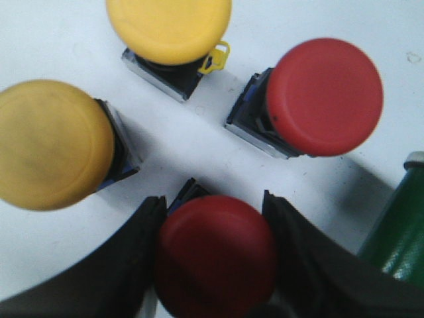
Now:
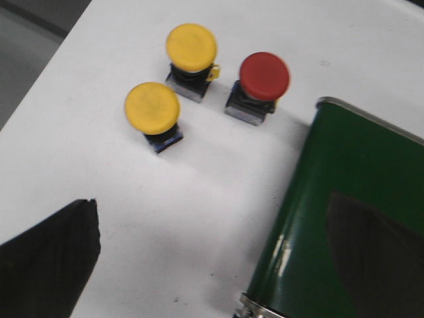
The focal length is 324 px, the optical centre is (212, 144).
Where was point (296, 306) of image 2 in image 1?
out of view
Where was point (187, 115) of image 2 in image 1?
[157, 123]
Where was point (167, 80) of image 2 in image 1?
[124, 57]
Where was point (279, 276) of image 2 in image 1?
out of view
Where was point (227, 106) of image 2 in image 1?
[230, 122]
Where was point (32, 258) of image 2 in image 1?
on the gripper
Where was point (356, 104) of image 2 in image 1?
out of view
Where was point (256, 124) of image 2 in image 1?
[276, 156]
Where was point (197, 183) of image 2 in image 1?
hidden
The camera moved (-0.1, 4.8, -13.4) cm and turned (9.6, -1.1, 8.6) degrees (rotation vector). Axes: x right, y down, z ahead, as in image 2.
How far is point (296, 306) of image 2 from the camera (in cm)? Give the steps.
Same point in image 1: out of view, so can't triangulate
Depth ≈ 21.0 cm
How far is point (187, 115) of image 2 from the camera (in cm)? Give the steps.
Same point in image 1: (157, 123)
Lens distortion: small
With the camera's turn undone = (157, 123) rotated by (-9.6, 1.1, -8.6) degrees = (165, 185)
Disparity in y = 185 − 115 = 70 px
Pixels from centre = 185 − 144 = 41 px
Depth = (focal length × move down − pixels from centre × move ahead) / disparity = (324 × 4.8 − 41 × (-13.4)) / 70 = (1555.2 − (-549.4)) / 70 = 2104.6 / 70 = 30.1 cm
